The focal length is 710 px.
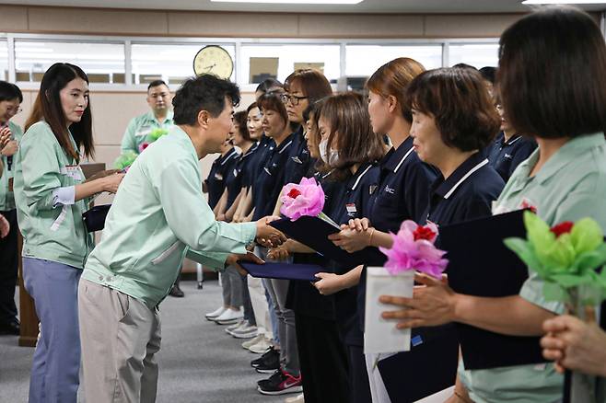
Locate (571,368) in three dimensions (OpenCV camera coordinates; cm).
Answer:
(40, 25, 107)

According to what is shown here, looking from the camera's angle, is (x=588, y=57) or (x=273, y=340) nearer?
(x=588, y=57)

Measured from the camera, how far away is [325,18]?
26.9 feet

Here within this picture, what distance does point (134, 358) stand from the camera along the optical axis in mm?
2525

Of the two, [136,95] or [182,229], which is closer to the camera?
[182,229]

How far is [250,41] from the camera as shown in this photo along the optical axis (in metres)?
8.15

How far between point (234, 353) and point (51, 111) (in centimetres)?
232

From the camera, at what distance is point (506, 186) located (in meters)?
1.42

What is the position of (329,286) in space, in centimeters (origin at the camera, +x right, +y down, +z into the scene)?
(9, 30, 248)

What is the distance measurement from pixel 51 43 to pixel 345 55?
3319 millimetres

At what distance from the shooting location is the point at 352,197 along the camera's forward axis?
2674mm

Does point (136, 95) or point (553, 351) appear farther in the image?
point (136, 95)

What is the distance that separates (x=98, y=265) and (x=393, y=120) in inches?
45.4

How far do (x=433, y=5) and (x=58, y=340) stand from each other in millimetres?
6041

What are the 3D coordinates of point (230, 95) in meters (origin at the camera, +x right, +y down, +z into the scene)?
(-0.28, -0.41, 2.73)

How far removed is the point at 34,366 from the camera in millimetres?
3152

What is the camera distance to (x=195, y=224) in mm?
2402

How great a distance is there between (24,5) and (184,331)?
4258 millimetres

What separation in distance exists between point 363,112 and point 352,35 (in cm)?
573

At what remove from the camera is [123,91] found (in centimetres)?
796

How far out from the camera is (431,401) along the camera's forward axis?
160cm

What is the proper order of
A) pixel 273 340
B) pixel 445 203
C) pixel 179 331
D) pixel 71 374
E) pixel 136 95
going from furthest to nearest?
pixel 136 95 > pixel 179 331 > pixel 273 340 > pixel 71 374 > pixel 445 203

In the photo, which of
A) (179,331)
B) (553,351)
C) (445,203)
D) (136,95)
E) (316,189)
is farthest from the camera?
(136,95)
